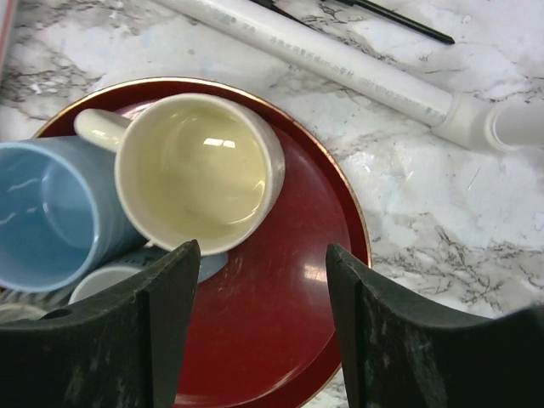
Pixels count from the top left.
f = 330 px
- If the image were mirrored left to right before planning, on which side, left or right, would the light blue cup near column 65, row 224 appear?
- Right
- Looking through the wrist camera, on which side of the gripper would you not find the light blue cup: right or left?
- Right
